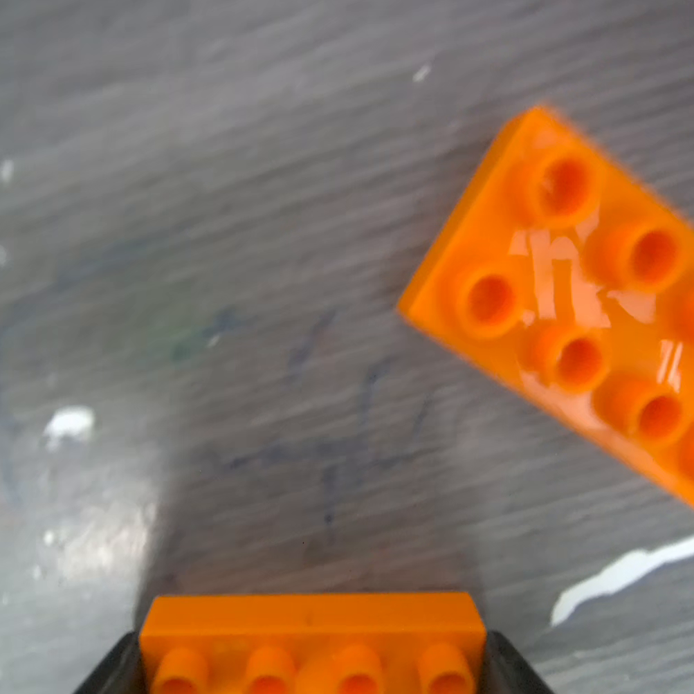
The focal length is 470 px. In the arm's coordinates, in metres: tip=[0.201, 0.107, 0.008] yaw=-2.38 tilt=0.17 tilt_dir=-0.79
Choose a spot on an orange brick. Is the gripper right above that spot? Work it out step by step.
Orange brick: at (313, 618)
Spot straight below the gripper: (331, 654)
Error right in the picture: about -0.003 m
Error up in the picture: about 0.014 m
Picture right, in the arm's axes = (cos(yaw), sin(yaw)) = (cos(-2.38), sin(-2.38)) = (-0.724, -0.690)
Picture up, in the arm's axes = (-sin(yaw), cos(yaw)) = (0.690, -0.724)
Move = error right * picture right + error up * picture up = -0.003 * (-0.724, -0.690) + 0.014 * (0.690, -0.724) = (0.012, -0.008) m
Target = tip + move = (0.201, 0.107) + (0.012, -0.008) = (0.213, 0.099) m
Distance to move = sqrt(0.012^2 + (-0.008)^2) = 0.014 m
Lined up (within 0.02 m)? 0.014 < 0.02, so yes
